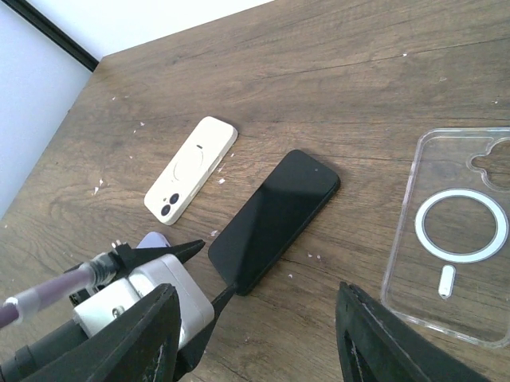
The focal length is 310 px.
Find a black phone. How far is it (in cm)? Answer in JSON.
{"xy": [300, 185], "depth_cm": 30.1}
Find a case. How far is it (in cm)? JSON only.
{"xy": [452, 290], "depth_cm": 20.7}
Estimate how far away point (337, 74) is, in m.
0.353
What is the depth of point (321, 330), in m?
0.241
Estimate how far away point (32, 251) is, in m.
0.563
